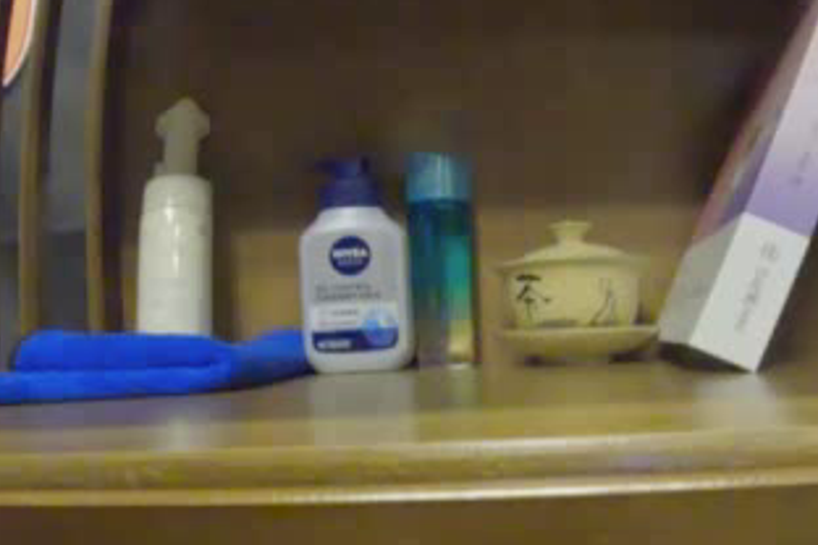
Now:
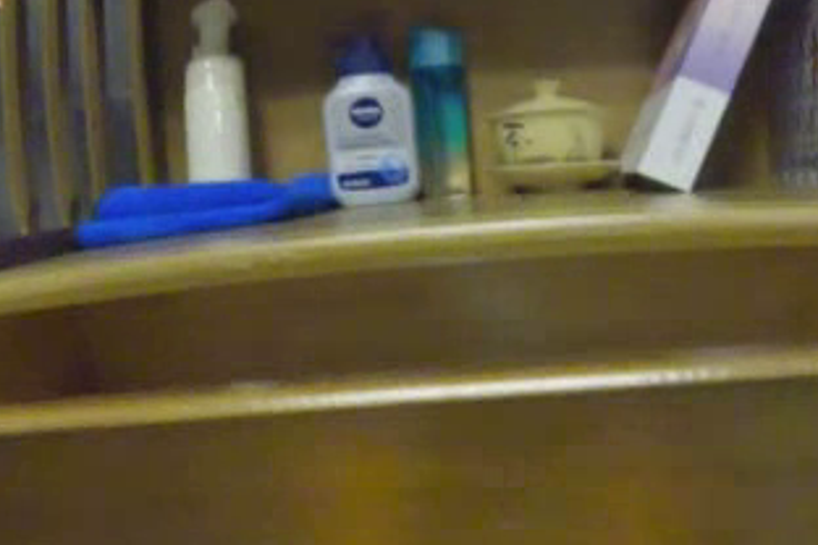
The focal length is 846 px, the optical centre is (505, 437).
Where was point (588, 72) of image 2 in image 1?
[619, 211]
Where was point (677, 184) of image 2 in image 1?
[738, 360]
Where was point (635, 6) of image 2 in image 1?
[675, 129]
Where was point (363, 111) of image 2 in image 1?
[346, 253]
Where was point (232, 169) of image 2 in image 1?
[186, 318]
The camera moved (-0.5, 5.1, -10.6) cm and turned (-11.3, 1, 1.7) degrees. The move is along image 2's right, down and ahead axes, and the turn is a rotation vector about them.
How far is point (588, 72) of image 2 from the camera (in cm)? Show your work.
In image 1: (619, 211)
Lens distortion: too large to triangulate
Depth ≈ 55.5 cm
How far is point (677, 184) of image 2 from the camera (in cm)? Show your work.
In image 1: (738, 360)
Lens distortion: too large to triangulate
Depth ≈ 41.3 cm
